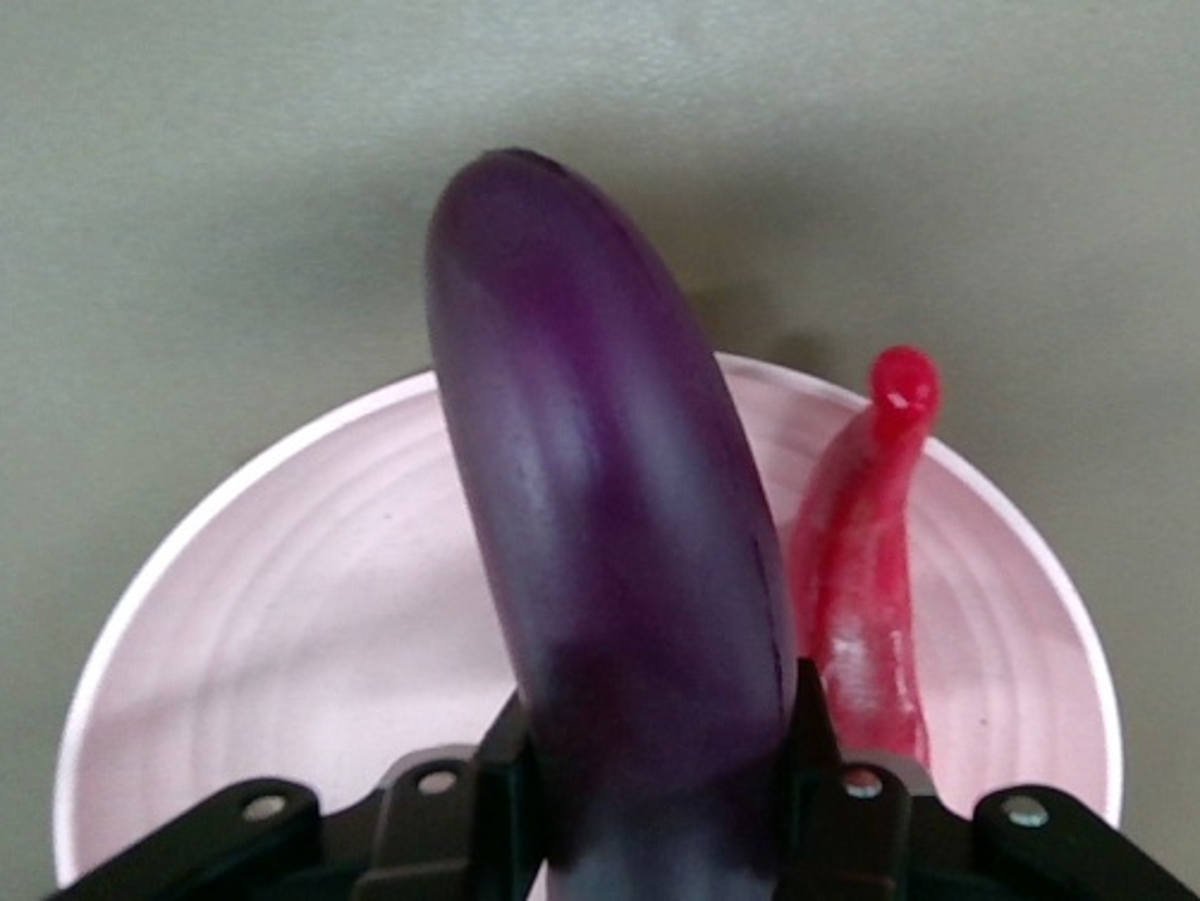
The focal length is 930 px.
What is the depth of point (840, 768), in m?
0.120
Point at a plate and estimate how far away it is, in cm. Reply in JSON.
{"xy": [307, 634], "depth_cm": 17.3}
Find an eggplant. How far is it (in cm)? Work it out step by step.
Pixel: (620, 515)
Opposite edges: (486, 564), (766, 504)
Size in the image = sqrt((766 - 486)^2 + (564 - 504)^2) = 286 px
Real size ≈ 3.4 cm
Depth = focal length * real size / size in the image = 930 * 3.4 / 286 = 11.1 cm
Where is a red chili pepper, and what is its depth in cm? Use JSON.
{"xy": [849, 560], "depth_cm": 15.7}
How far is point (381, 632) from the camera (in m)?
0.177
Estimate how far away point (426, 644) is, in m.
0.178
